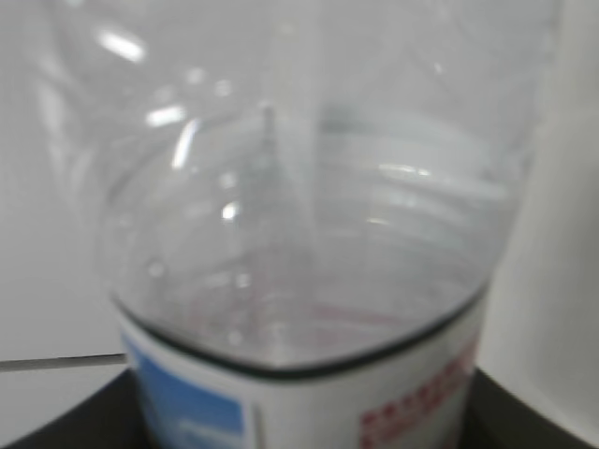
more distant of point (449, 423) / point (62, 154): point (62, 154)
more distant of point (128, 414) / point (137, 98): point (137, 98)
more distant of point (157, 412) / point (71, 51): point (71, 51)
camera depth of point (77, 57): 28.4 cm
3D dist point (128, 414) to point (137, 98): 26.0 cm
